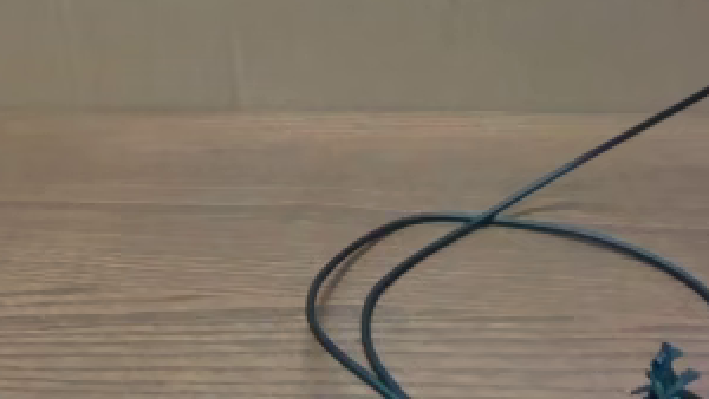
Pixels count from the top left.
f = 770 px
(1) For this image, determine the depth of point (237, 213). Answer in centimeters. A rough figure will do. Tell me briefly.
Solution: The range from the camera to point (237, 213) is 50 centimeters.
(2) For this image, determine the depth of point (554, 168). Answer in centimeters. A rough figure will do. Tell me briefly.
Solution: The range from the camera to point (554, 168) is 54 centimeters.
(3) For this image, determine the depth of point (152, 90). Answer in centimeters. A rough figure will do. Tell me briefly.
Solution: The range from the camera to point (152, 90) is 65 centimeters.
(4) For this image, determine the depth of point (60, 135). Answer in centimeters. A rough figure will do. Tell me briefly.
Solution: The range from the camera to point (60, 135) is 61 centimeters.
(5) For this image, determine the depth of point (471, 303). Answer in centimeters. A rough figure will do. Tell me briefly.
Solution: The range from the camera to point (471, 303) is 42 centimeters.
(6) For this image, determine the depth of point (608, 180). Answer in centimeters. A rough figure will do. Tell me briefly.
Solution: The range from the camera to point (608, 180) is 53 centimeters.
